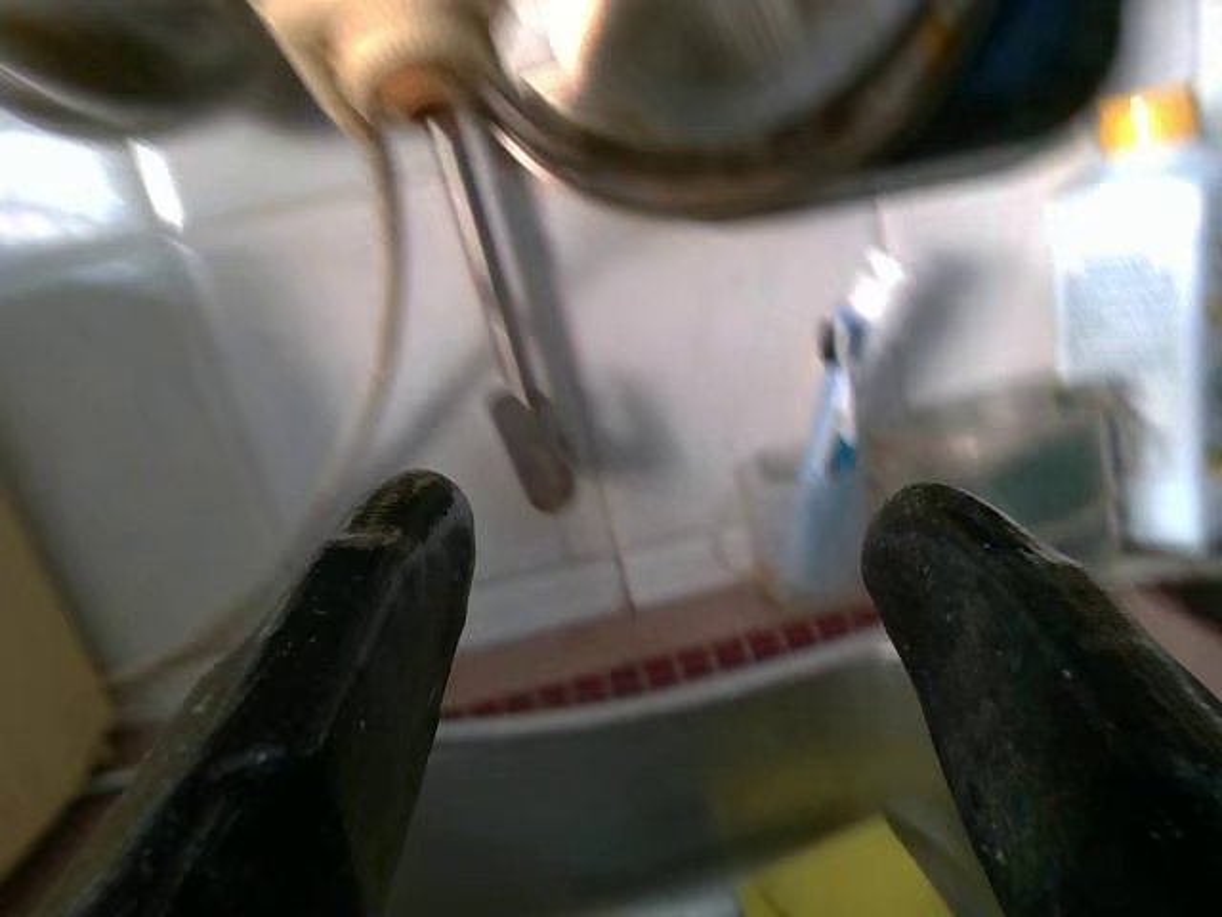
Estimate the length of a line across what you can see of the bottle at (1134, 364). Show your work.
Physical span ≈ 22.7 cm
Edges: (1134, 96), (1134, 543)
Span in pixels = 543 − 96 = 447 px
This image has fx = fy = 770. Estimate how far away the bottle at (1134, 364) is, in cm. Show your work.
Distance from the camera = focal length × physical span ÷ span in pixels = 770 × 22.7 ÷ 447 = 39.1 cm
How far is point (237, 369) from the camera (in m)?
0.426
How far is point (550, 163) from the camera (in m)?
0.389
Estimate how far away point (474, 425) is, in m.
0.445
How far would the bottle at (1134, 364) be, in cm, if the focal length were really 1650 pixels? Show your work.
Distance from the camera = focal length × physical span ÷ span in pixels = 1650 × 22.7 ÷ 447 = 83.8 cm
